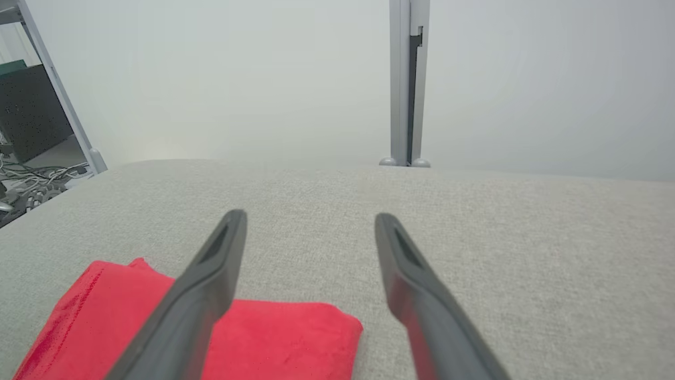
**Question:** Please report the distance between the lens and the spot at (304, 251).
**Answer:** Roughly 28.7 cm.

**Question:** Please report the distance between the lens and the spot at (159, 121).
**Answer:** Roughly 89.6 cm.

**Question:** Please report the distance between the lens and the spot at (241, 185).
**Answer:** Roughly 42.0 cm.

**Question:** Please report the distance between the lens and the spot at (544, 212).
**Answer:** Roughly 31.6 cm.

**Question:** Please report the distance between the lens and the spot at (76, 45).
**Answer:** Roughly 84.5 cm.

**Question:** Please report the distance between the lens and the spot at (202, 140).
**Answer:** Roughly 88.0 cm.

